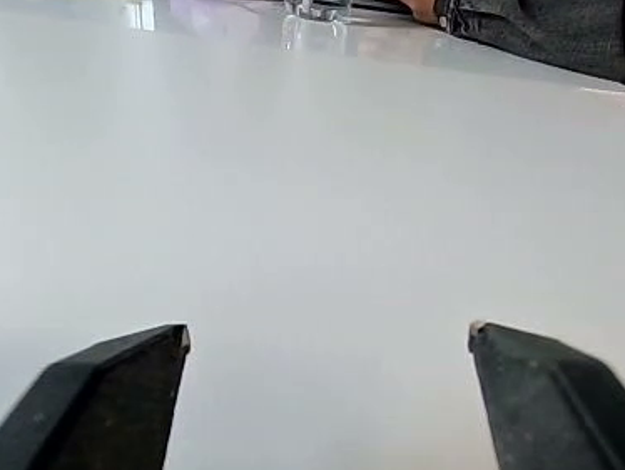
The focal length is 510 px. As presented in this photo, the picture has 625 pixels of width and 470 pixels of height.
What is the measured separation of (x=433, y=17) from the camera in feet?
2.564

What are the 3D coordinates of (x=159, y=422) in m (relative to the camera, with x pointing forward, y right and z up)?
(0.088, -0.027, -0.033)

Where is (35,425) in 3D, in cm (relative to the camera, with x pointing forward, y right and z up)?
(6.3, -3.4, -2.4)

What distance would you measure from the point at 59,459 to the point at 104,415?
0.010 metres

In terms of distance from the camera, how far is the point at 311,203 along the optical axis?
247 mm

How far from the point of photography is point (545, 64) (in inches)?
27.36

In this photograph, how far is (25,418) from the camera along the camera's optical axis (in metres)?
0.064

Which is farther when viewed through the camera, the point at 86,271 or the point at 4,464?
the point at 86,271

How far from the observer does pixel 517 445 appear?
0.075 m

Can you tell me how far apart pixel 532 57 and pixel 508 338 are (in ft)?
2.352

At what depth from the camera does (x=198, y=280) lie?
184 millimetres

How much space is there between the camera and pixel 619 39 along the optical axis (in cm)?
64.3

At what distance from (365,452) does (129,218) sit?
14.1 centimetres

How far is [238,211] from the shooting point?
0.231 meters

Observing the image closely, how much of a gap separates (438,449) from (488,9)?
2.383ft

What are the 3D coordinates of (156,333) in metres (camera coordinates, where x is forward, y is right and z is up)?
(0.091, -0.028, -0.018)

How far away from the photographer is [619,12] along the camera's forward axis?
2.095 feet

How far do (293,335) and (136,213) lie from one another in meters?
0.096
